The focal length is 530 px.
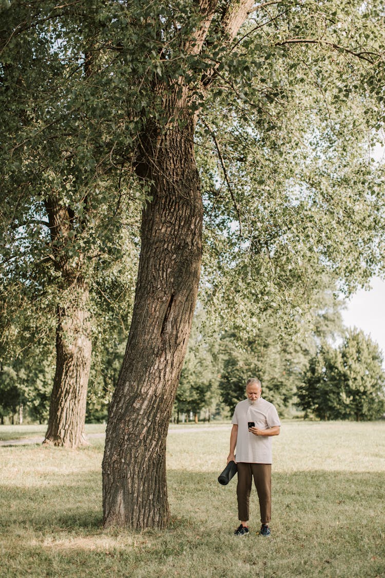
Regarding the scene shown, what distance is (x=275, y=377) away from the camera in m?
40.1

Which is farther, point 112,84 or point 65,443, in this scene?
point 65,443

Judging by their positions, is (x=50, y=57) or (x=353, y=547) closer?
(x=353, y=547)

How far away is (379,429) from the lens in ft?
92.9

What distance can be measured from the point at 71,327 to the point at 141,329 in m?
8.04

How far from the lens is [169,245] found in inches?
278

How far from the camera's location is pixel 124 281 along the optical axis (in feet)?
50.6

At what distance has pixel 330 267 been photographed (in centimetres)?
1436

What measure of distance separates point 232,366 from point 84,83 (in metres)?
35.1

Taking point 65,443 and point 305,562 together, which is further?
point 65,443

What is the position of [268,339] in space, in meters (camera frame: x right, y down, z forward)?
(5.75, 3.80, 39.69)

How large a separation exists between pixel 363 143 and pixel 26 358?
12.5 m

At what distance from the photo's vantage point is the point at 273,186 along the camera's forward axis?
10805 millimetres

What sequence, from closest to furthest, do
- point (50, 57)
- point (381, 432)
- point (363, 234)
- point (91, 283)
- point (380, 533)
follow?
point (380, 533) → point (50, 57) → point (363, 234) → point (91, 283) → point (381, 432)

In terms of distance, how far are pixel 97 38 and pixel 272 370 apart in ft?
112

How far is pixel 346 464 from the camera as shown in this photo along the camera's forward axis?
13.4 metres

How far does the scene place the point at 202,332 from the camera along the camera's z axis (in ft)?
50.4

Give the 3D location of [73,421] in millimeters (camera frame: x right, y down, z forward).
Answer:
(-3492, 3892, 15461)

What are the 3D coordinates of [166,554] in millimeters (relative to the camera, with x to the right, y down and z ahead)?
(-281, 2881, 5711)

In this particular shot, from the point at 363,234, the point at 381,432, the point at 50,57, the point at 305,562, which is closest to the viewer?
the point at 305,562

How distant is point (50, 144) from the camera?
23.5 feet

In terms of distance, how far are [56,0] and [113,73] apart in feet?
3.50

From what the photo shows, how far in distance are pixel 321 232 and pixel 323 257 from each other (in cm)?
252
